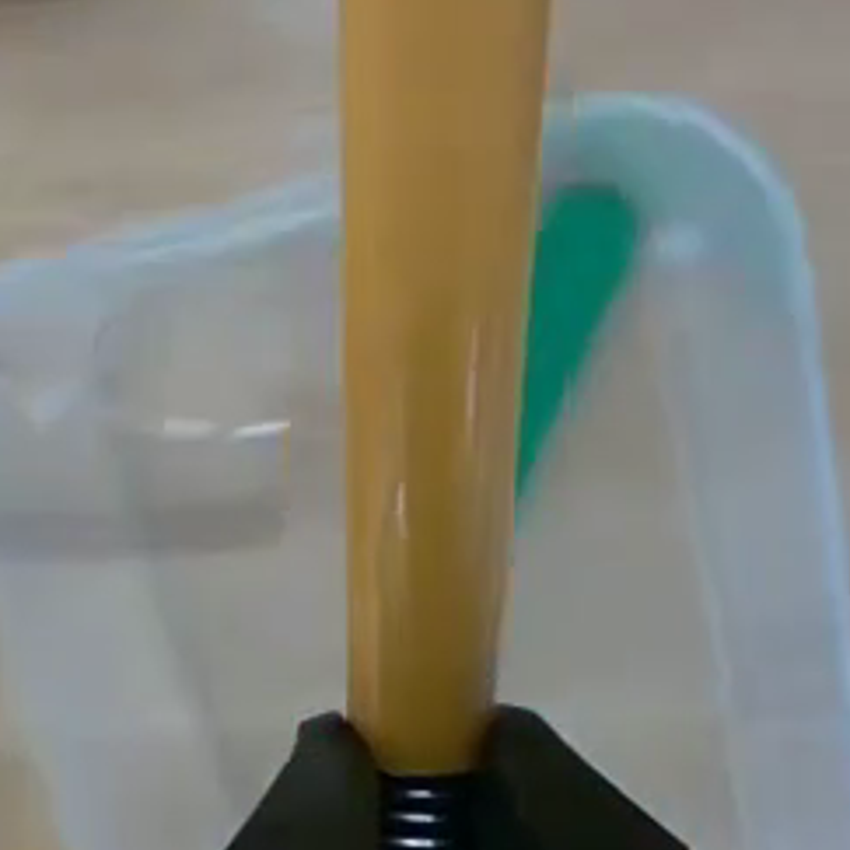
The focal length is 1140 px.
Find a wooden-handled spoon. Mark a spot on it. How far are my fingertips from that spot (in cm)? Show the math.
Where the fingertips would meet: pixel (405, 761), depth ≈ 11.0 cm
Wooden-handled spoon: pixel (431, 379), depth ≈ 9.2 cm
Ahead = object depth - fingertip depth = 9.2 - 11.0 = -1.8 cm
Right of the fingertips ≈ 0.1 cm
Down from the fingertips ≈ -3.4 cm
Distance = √(ahead² + right² + down²) = √((-1.8)² + 0.1² + (-3.4)²) = 3.8 cm
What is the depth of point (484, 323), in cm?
9.3
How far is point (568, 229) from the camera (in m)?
0.218
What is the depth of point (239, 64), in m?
0.221
